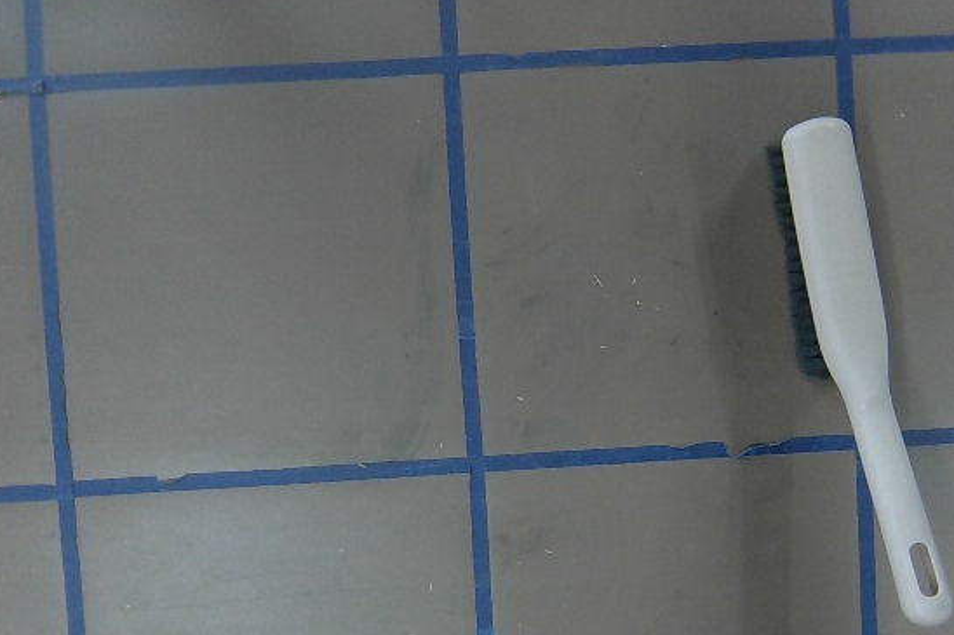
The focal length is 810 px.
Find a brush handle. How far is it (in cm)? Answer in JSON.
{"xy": [902, 517], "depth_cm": 41.8}
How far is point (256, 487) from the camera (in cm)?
48.2
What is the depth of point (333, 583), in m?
0.486
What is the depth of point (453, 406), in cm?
48.4
